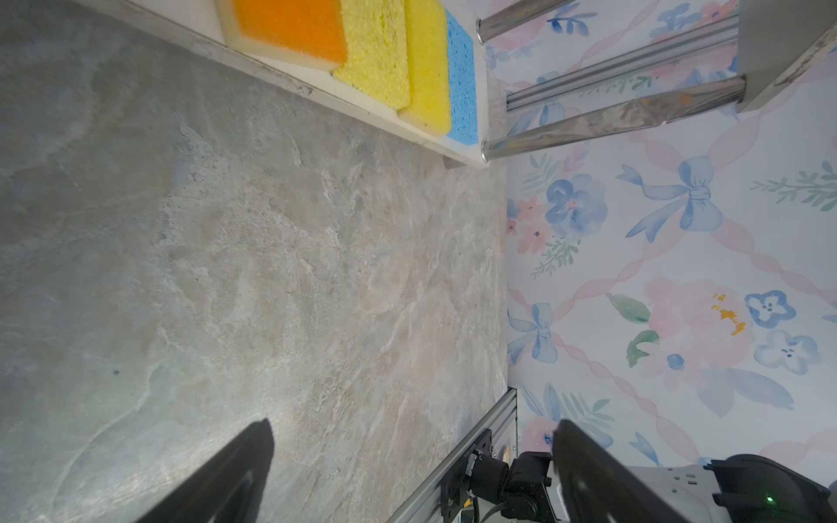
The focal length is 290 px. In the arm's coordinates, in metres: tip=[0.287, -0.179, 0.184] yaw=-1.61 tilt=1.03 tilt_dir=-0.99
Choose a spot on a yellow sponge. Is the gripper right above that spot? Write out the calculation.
Yellow sponge: at (425, 113)
Where the gripper would land: (196, 360)
Error right in the picture ≈ 0.147 m
Error up in the picture ≈ 0.196 m
Picture right, in the arm's axes = (cos(yaw), sin(yaw)) = (cos(-1.61), sin(-1.61)) = (-0.039, -0.999)
Picture up, in the arm's axes = (-sin(yaw), cos(yaw)) = (0.999, -0.039)
Move = error right * picture right + error up * picture up = 0.147 * (-0.039, -0.999) + 0.196 * (0.999, -0.039) = (0.190, -0.154) m
Goal = tip + move = (0.287, -0.179) + (0.190, -0.154) = (0.477, -0.333) m
Length of the move = sqrt(0.190^2 + (-0.154)^2) = 0.245 m
Lined up (within 0.02 m)? 0.245 >= 0.02, so no
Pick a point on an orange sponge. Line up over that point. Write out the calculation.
Orange sponge: at (292, 31)
Where the gripper would land: (196, 360)
Error right in the picture ≈ 0.011 m
Error up in the picture ≈ 0.178 m
Picture right, in the arm's axes = (cos(yaw), sin(yaw)) = (cos(-1.61), sin(-1.61)) = (-0.039, -0.999)
Picture up, in the arm's axes = (-sin(yaw), cos(yaw)) = (0.999, -0.039)
Move = error right * picture right + error up * picture up = 0.011 * (-0.039, -0.999) + 0.178 * (0.999, -0.039) = (0.177, -0.018) m
Goal = tip + move = (0.287, -0.179) + (0.177, -0.018) = (0.464, -0.197) m
Length of the move = sqrt(0.177^2 + (-0.018)^2) = 0.178 m
Lined up to begin with (within 0.02 m)? 0.178 >= 0.02, so no
